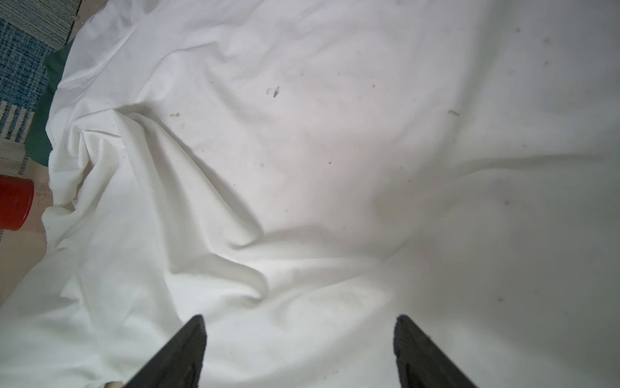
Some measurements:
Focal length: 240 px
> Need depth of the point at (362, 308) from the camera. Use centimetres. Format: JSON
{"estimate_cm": 16.3}
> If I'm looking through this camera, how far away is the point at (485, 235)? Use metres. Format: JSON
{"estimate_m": 0.145}
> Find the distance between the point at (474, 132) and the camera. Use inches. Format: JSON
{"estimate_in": 6.2}
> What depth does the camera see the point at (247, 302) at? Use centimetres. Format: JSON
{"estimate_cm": 19.6}
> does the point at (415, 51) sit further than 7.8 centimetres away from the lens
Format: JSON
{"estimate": true}
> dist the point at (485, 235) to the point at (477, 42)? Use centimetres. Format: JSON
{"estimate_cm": 12.0}
